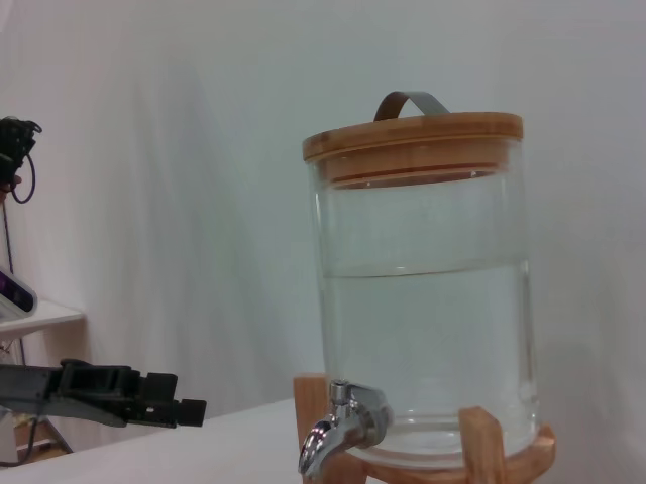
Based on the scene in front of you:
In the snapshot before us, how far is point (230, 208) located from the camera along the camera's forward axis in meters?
1.061

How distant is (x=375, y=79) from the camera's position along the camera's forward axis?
70.9 cm

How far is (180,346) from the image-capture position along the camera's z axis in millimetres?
1335

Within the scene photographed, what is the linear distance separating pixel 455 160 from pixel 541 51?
0.705 feet

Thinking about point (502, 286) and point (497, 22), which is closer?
point (502, 286)

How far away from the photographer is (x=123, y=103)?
147.9 centimetres

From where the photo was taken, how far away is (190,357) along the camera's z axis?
4.229ft

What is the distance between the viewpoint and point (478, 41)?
0.583 meters

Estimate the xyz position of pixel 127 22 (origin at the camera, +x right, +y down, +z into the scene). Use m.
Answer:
(-0.456, -0.503, 1.392)

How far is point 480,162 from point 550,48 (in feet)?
0.653

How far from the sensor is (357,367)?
1.328ft

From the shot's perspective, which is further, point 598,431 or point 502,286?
point 598,431

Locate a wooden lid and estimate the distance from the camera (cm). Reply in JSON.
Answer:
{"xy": [414, 140], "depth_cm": 37.0}

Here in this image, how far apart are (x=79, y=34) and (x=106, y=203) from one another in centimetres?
49.0

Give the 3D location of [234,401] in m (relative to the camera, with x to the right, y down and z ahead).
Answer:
(-0.175, 0.288, 1.125)

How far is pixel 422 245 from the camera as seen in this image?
0.384 meters

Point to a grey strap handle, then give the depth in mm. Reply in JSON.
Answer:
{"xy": [405, 97], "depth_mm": 430}

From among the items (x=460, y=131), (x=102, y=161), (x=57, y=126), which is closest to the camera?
(x=460, y=131)

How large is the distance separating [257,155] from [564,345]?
0.577 m
